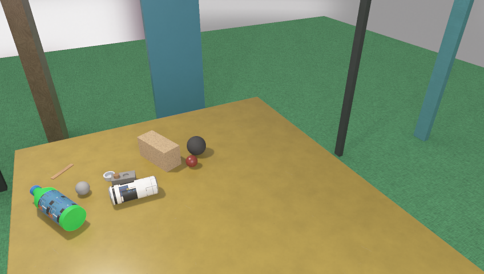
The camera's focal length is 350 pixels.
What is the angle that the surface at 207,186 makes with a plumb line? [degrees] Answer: Around 90°
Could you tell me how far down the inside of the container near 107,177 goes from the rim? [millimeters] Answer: Around 11 mm
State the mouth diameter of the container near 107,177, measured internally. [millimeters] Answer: Around 27 mm
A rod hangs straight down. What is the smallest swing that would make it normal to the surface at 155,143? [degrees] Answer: Around 1°
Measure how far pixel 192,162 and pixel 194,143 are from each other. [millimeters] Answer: Around 73 mm
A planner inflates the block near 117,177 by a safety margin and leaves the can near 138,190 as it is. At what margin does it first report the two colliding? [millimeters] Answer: Around 27 mm
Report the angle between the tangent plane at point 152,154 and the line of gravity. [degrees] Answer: Around 0°
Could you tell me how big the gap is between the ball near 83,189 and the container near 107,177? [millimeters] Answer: Around 54 mm
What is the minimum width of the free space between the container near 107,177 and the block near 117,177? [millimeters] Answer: Around 10 mm
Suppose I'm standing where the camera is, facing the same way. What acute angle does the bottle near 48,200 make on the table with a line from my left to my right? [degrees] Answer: Around 36°
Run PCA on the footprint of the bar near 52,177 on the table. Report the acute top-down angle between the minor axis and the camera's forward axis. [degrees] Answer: Around 68°
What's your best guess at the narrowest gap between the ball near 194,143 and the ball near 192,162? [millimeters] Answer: Around 22 mm
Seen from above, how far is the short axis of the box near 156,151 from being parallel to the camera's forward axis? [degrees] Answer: Around 41°
